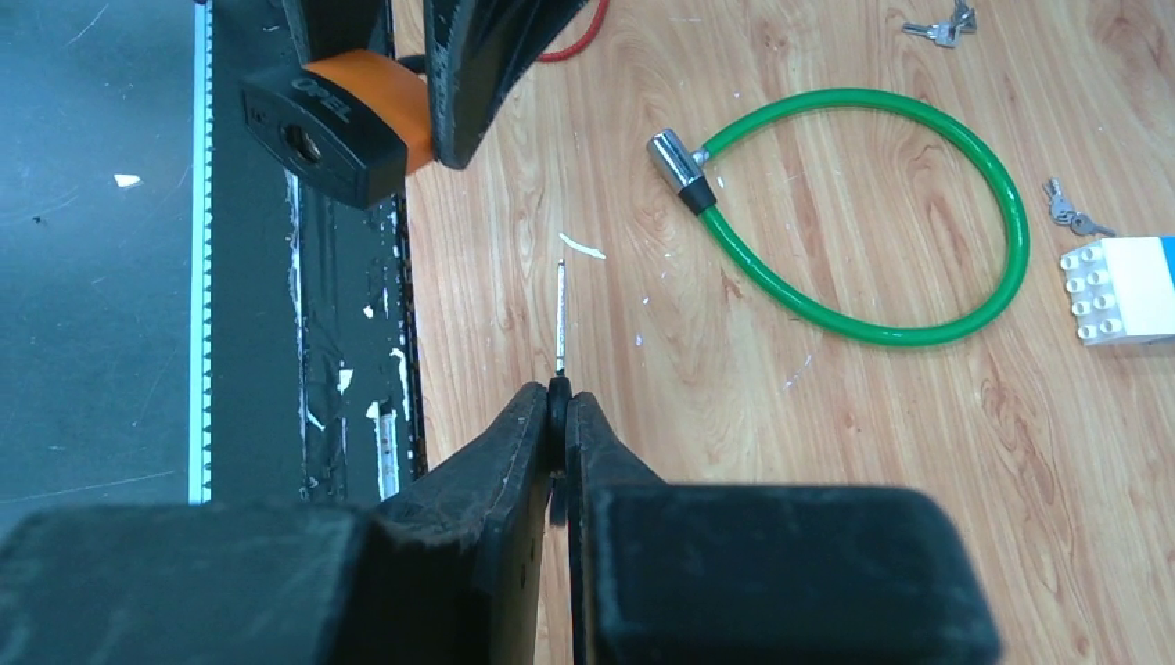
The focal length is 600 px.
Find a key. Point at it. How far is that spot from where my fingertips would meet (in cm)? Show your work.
Where the fingertips would meet: at (557, 401), depth ≈ 14.9 cm
Key: at (1063, 211), depth ≈ 41.0 cm
Ahead = object depth − fingertip depth = 41.0 − 14.9 = 26.1 cm
Right of the fingertips ≈ 34.2 cm
Down from the fingertips ≈ -10.0 cm
Straight-line distance = √(ahead² + right² + down²) = √(26.1² + 34.2² + (-10.0)²) = 44.2 cm
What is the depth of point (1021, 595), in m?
0.352
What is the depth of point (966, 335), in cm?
38.9
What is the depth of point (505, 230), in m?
0.391
